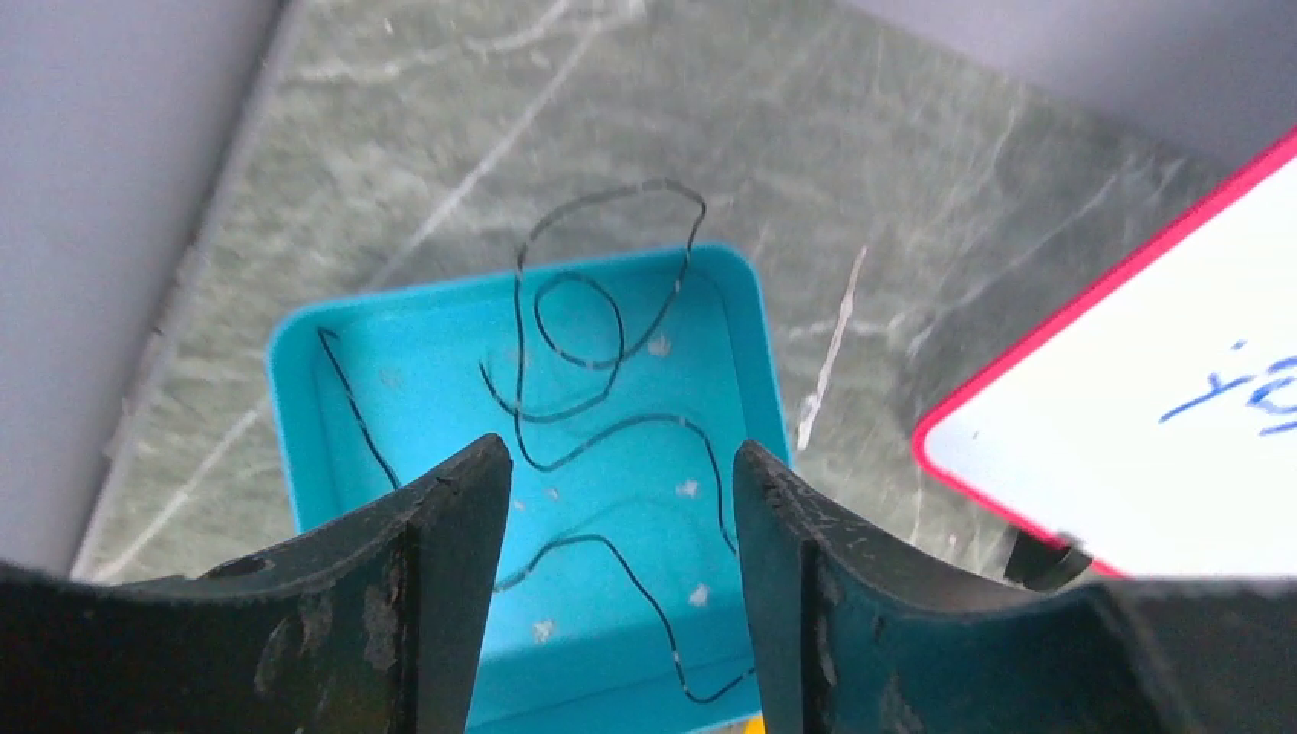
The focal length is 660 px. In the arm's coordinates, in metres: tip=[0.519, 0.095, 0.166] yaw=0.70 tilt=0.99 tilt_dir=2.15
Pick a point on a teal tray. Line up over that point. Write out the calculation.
Teal tray: pixel (574, 673)
Where the gripper would land: (575, 439)
Gap right in the image ≈ 0.002 m
Gap up in the image ≈ -0.103 m
Image right, in the arm's axes = (cos(yaw), sin(yaw)) = (cos(0.70), sin(0.70)) = (0.765, 0.644)
Image up, in the arm's axes = (-sin(yaw), cos(yaw)) = (-0.644, 0.765)
Move = gap right · image right + gap up · image up = 0.002 · (0.765, 0.644) + (-0.103) · (-0.644, 0.765) = (0.068, -0.078) m
Target = tip + move = (0.519, 0.095) + (0.068, -0.078) = (0.587, 0.017) m
Length of the move = √(0.068² + (-0.078)²) = 0.103 m
Lined up before the move (within 0.02 m)? 0.103 ≥ 0.02, so no
